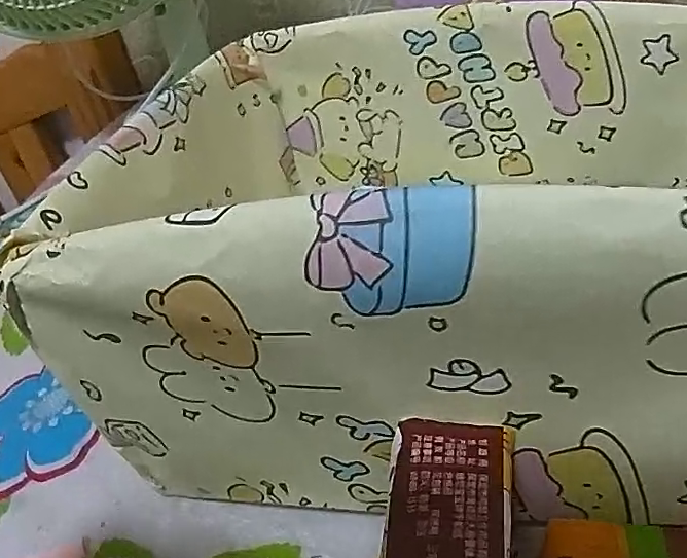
shallower of the spot at (219, 430) and the spot at (437, 490):
the spot at (437, 490)
sensor-to-spot at (142, 132) distance:
19 centimeters
the spot at (62, 312) camera distance:
13 centimeters
